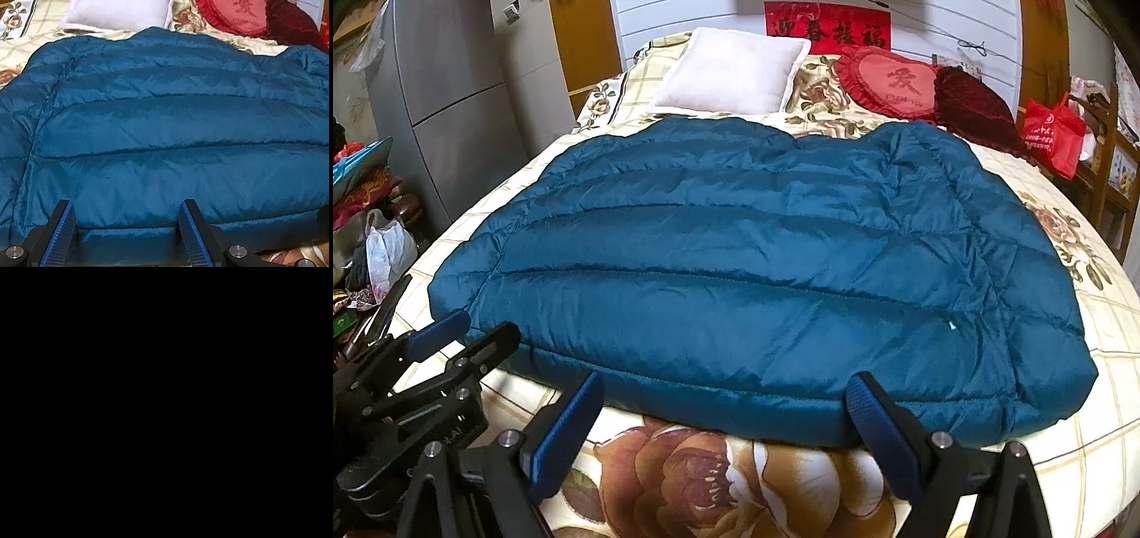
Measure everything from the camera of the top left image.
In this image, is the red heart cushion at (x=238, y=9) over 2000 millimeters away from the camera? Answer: no
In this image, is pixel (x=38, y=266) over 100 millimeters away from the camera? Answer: no
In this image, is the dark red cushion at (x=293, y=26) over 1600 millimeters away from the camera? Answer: no
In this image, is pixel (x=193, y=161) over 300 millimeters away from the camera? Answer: no
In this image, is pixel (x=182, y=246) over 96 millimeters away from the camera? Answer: yes
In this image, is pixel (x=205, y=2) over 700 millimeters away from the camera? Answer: yes
